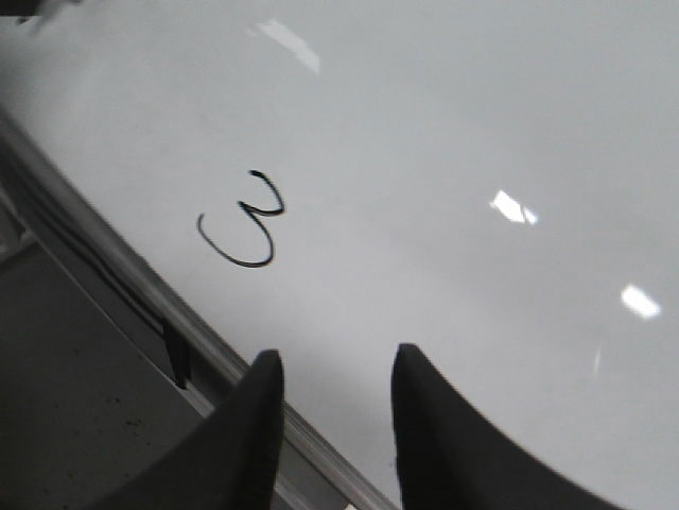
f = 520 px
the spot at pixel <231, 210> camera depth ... 35.5 cm
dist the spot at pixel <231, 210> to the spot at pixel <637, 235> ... 24.2 cm
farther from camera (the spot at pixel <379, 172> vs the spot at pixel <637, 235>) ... the spot at pixel <379, 172>
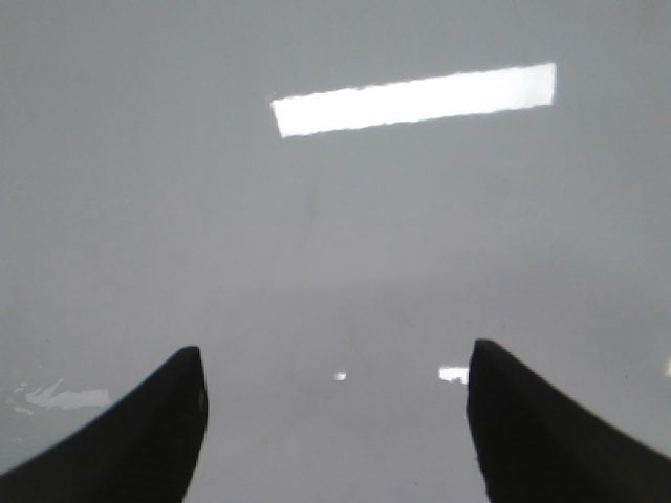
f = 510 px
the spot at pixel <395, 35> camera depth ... 37.6 cm
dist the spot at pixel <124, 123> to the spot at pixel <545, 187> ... 30.7 cm
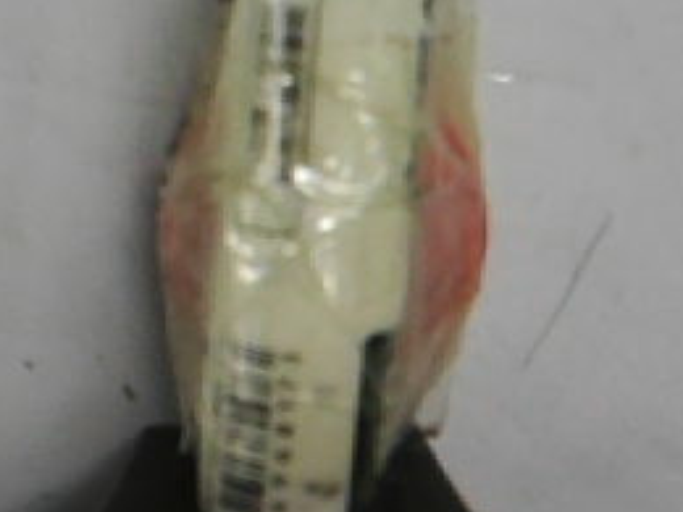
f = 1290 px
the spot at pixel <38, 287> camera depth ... 11.7 cm
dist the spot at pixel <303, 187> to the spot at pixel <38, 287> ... 3.4 cm
